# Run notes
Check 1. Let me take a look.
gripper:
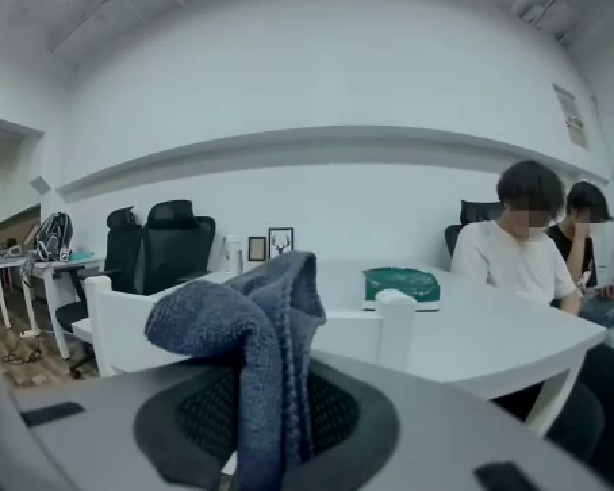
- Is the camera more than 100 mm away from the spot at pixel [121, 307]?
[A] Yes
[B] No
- [A]
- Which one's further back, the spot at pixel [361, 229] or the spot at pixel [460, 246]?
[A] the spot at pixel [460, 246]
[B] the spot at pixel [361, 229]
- [B]
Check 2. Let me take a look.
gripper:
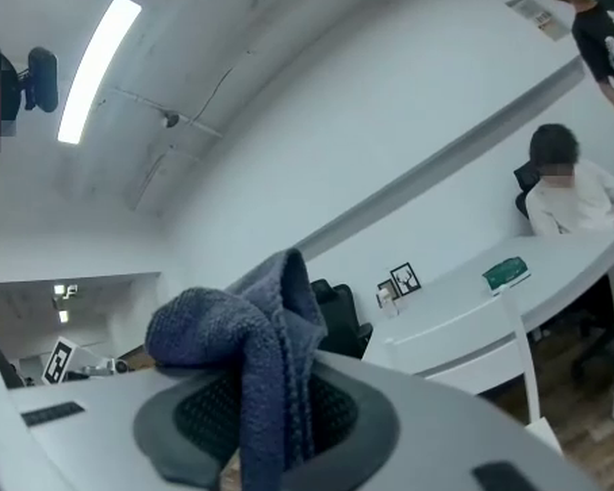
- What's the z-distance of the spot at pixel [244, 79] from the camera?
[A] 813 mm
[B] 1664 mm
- [B]
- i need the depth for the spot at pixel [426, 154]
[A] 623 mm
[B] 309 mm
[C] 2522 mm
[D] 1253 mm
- [D]
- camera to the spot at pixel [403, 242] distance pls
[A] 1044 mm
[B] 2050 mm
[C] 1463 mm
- [C]
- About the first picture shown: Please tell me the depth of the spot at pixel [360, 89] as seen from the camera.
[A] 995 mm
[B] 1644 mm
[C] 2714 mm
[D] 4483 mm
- [A]
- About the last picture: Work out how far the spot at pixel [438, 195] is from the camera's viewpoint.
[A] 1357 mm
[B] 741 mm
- [A]
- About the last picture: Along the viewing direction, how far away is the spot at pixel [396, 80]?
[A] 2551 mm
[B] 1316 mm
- [B]
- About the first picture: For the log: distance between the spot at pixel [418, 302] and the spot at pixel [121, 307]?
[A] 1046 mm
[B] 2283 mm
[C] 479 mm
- [C]
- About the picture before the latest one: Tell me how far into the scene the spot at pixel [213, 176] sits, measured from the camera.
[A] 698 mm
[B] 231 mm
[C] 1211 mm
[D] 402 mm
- [C]
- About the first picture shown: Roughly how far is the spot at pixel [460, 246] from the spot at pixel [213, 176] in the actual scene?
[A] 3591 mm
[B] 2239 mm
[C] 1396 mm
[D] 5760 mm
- [C]
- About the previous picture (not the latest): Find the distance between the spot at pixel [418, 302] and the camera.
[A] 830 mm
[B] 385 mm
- [B]
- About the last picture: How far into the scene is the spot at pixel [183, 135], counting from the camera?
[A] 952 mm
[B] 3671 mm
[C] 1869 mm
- [C]
